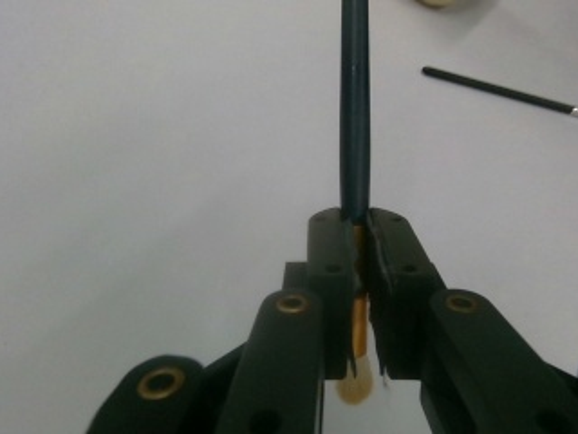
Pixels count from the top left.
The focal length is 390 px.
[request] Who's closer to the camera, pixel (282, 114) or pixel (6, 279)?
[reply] Going with pixel (6, 279).
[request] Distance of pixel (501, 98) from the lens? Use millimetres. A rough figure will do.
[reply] 266 mm from the camera.
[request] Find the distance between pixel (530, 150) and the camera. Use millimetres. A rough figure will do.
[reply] Looks like 244 mm.
